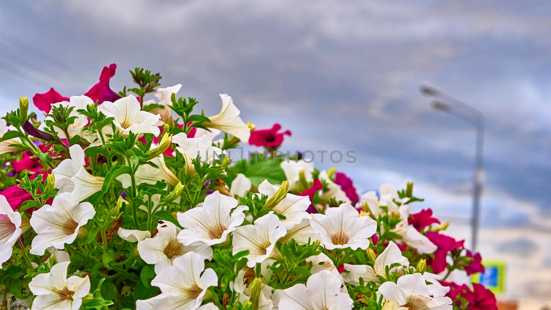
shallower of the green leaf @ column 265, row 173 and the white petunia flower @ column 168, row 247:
the white petunia flower
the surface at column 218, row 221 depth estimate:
519 millimetres
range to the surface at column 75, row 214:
532 millimetres
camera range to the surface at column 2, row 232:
570 millimetres
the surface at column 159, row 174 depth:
549 millimetres
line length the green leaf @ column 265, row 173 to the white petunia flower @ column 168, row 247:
276 millimetres
